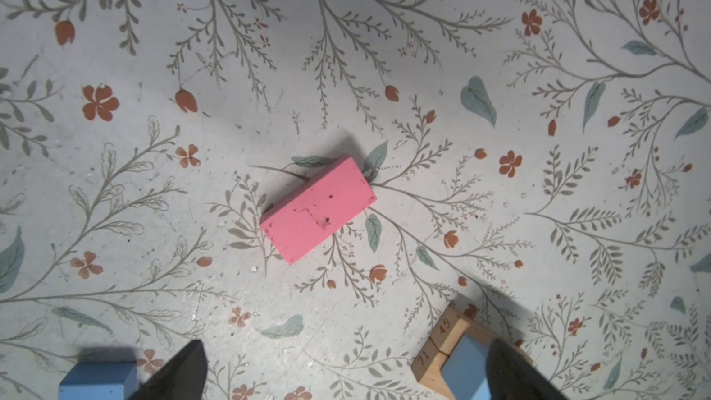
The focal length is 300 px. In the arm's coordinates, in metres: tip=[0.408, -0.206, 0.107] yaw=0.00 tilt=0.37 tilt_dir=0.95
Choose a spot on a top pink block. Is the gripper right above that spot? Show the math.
Top pink block: at (313, 213)
Going straight down, the gripper lands at: (312, 257)
Offset right in the image ≈ 0.002 m
Offset up in the image ≈ 0.024 m
Image right, in the arm's axes = (cos(yaw), sin(yaw)) = (cos(0.00), sin(0.00)) = (1.000, 0.000)
Image up, in the arm's axes = (-sin(yaw), cos(yaw)) = (0.000, 1.000)
Move = offset right × image right + offset up × image up = 0.002 × (1.000, 0.000) + 0.024 × (0.000, 1.000) = (0.002, 0.024) m
Target = tip + move = (0.408, -0.206) + (0.002, 0.024) = (0.410, -0.182) m
Length of the move = √(0.002² + 0.024²) = 0.024 m
Lined up (within 0.02 m)? 0.024 ≥ 0.02, so no
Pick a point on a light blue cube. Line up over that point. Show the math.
Light blue cube: at (463, 370)
Going straight down, the gripper lands at: (312, 257)
Offset right in the image ≈ 0.089 m
Offset up in the image ≈ -0.071 m
Image right, in the arm's axes = (cos(yaw), sin(yaw)) = (cos(0.00), sin(0.00)) = (1.000, 0.000)
Image up, in the arm's axes = (-sin(yaw), cos(yaw)) = (0.000, 1.000)
Move = offset right × image right + offset up × image up = 0.089 × (1.000, 0.000) + (-0.071) × (0.000, 1.000) = (0.089, -0.071) m
Target = tip + move = (0.408, -0.206) + (0.089, -0.071) = (0.497, -0.277) m
Length of the move = √(0.089² + (-0.071)²) = 0.114 m
Lined up before moving (within 0.02 m)? 0.114 ≥ 0.02, so no
